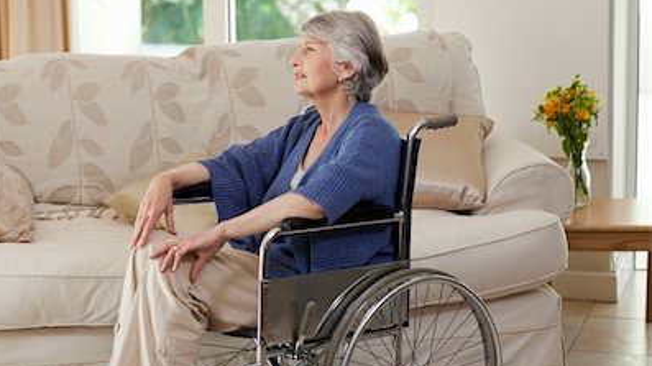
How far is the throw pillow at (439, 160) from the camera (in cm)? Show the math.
Endpoints: (388, 120), (489, 120)
Physical size ~ 27.2 cm
Size in the image = 489 - 388 = 101 px
Focal length ~ 1930 px
Distance = focal length * physical size / size in the image = 1930 * 27.2 / 101 = 519.8 cm
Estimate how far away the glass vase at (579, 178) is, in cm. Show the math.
Endpoints: (584, 143), (588, 203)
Physical size ~ 19.1 cm
Size in the image = sqrt((588 - 584)**2 + (203 - 143)**2) = 60 px
Distance = focal length * physical size / size in the image = 1930 * 19.1 / 60 = 614.4 cm
